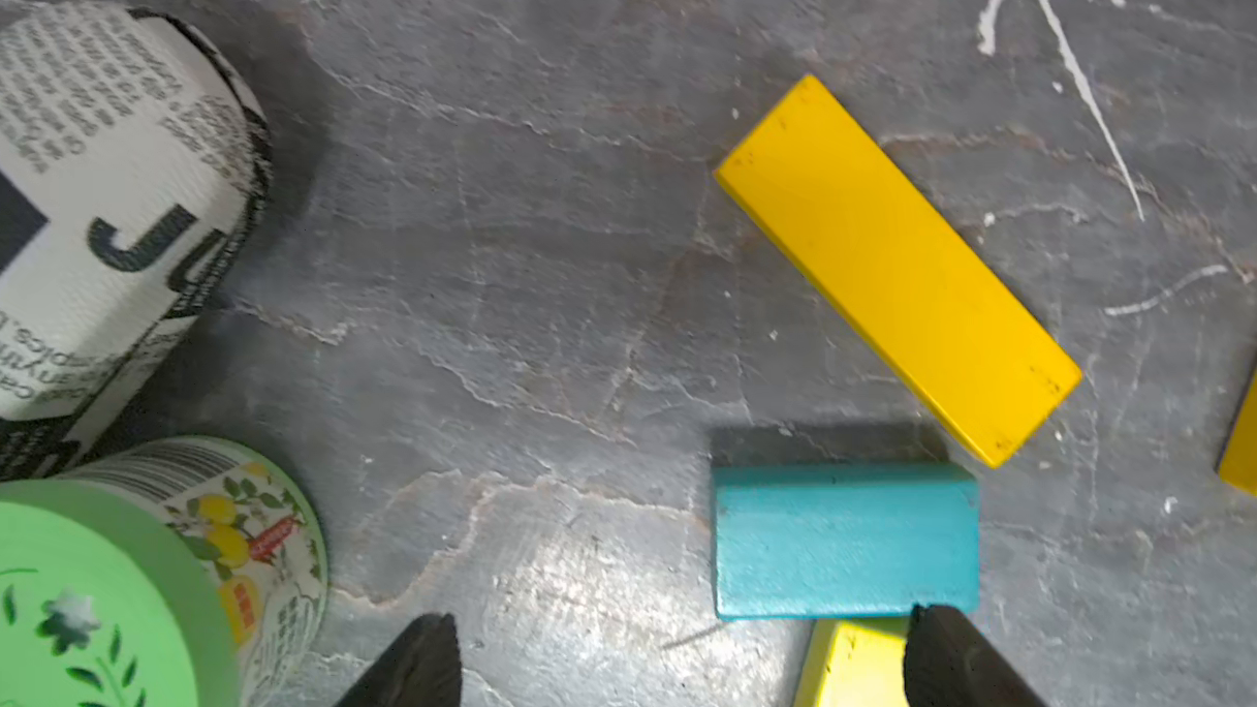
Question: ok so the green-lidded can and the teal block, which one is further away from the camera in this shot
Answer: teal block

Question: Length of the teal block (longest side)? I need it in millimetres. A rough figure will do. Leave out the unit.
Answer: 61

